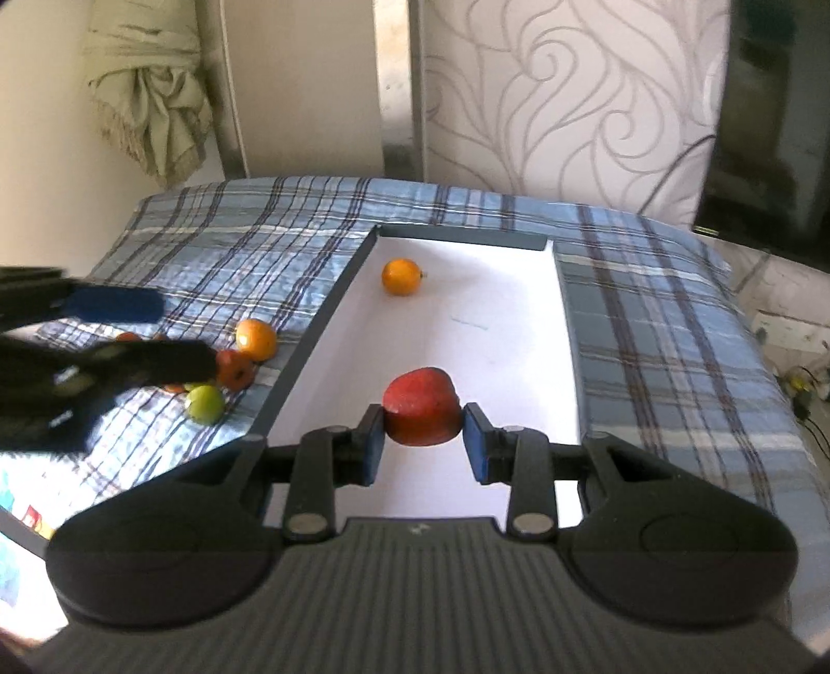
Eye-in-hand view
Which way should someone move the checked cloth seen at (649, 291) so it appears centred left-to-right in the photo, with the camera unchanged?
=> left
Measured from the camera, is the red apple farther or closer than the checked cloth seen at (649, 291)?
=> closer
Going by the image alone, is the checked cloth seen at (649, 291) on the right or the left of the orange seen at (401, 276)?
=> right
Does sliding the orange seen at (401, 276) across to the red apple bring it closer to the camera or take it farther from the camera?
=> closer
